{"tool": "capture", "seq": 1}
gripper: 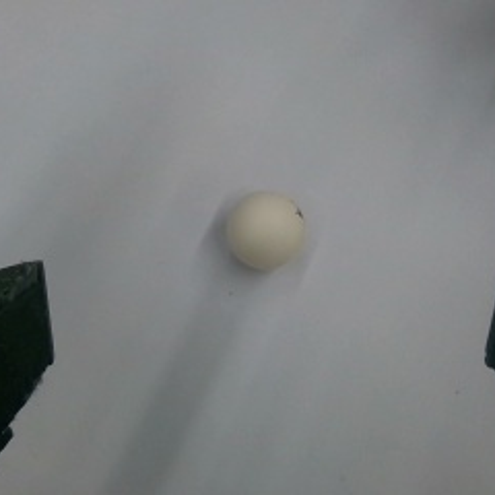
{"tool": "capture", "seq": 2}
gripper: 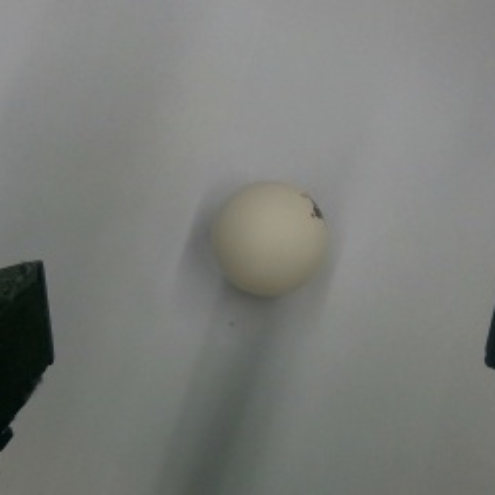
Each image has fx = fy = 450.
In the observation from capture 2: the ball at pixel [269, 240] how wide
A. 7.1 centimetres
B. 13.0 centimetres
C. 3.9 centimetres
C.
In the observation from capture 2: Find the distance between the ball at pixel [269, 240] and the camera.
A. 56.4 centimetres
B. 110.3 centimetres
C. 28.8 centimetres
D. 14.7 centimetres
D.
